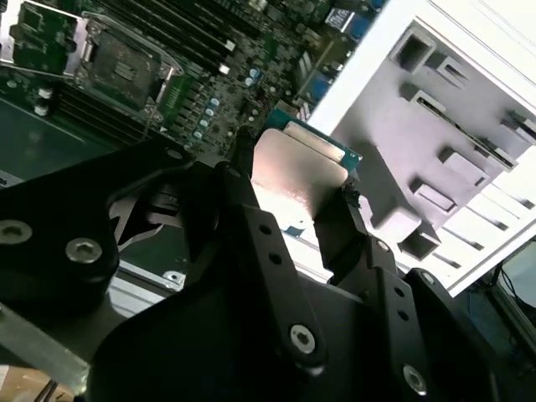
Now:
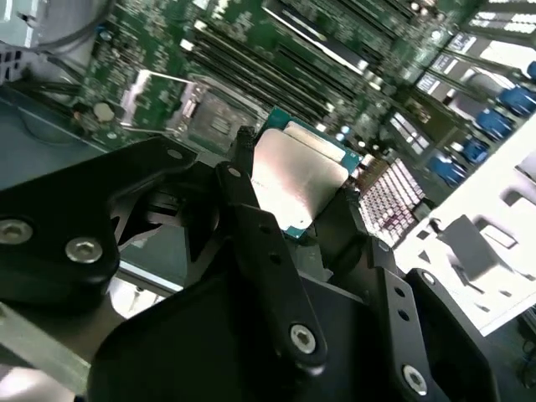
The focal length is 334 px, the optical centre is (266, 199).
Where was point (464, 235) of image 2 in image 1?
[379, 185]
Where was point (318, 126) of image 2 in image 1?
[222, 68]
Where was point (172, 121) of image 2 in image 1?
[68, 64]
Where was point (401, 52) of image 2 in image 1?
out of view
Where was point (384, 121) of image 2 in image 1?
[297, 65]
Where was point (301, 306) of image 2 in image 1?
on the gripper
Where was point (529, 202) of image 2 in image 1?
[463, 158]
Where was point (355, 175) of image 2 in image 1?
hidden
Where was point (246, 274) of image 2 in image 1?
on the gripper
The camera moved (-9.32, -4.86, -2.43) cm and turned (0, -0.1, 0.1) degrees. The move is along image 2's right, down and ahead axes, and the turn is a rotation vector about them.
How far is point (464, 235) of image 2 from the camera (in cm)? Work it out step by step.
Match in image 1: (379, 185)
Lens distortion: small
Without the rotation = (379, 185) rotated by (0, 0.1, -0.1) degrees = (380, 185)
Shift in x = 380 - 464 = -84 px
Pixels from centre = 380 - 266 = 114 px
Depth = (focal length * move right - pixels from centre * move ahead) / shift = (334 * (-9.32) - 114 * (-2.43)) / (-84) = (-3112.88 - (-277.02)) / (-84) = -2835.86 / (-84) = 33.8 cm
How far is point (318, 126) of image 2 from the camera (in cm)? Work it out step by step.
Match in image 1: (222, 68)
Lens distortion: small
Without the rotation = (222, 68) rotated by (0, 0.1, -0.1) degrees = (222, 68)
Shift in x = 222 - 318 = -96 px
Pixels from centre = 222 - 266 = -44 px
Depth = (focal length * move right - pixels from centre * move ahead) / shift = (334 * (-9.32) - (-44) * (-2.43)) / (-96) = (-3112.88 - 106.92) / (-96) = -3219.8 / (-96) = 33.5 cm
